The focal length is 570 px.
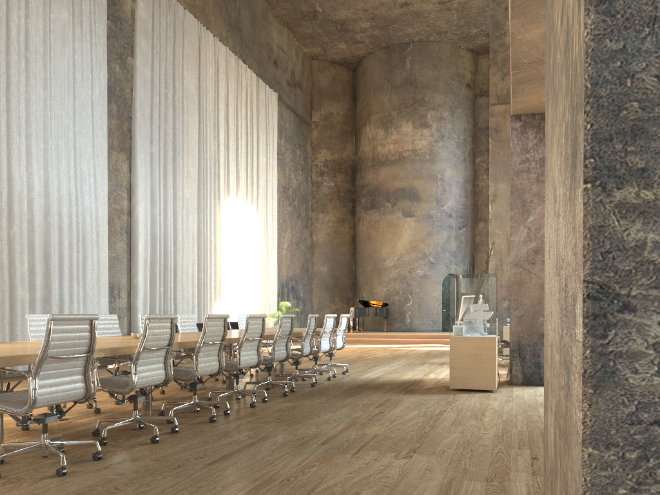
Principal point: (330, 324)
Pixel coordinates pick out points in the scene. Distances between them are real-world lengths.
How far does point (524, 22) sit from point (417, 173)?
16.8 meters

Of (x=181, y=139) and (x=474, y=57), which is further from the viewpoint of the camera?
(x=474, y=57)

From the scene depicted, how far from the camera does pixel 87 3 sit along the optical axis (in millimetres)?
10936

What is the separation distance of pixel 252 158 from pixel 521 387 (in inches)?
500

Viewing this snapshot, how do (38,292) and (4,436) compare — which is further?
(38,292)

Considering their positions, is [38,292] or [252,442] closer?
[252,442]

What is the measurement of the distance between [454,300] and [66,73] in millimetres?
29916

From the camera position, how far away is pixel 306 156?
22874 mm

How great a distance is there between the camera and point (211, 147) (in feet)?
50.5

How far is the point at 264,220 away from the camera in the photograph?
1871 centimetres

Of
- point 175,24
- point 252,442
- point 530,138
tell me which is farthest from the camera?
point 175,24

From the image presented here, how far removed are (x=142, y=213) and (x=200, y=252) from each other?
250 cm

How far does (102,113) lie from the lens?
11.4 m

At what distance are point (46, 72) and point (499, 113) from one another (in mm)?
10604

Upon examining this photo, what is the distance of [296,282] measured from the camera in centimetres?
2192

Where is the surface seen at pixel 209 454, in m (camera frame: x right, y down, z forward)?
(-0.87, 0.95, 4.10)

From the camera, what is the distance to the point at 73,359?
3.80 m

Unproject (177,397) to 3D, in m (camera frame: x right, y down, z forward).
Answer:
(-1.87, 0.90, 6.97)

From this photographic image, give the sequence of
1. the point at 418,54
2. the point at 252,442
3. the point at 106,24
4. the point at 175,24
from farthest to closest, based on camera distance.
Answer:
the point at 418,54, the point at 175,24, the point at 106,24, the point at 252,442

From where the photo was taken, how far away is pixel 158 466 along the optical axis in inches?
149

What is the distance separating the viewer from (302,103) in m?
22.4

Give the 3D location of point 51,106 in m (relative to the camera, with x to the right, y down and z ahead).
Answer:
(-4.97, -3.89, 10.10)

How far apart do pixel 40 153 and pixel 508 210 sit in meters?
10.8
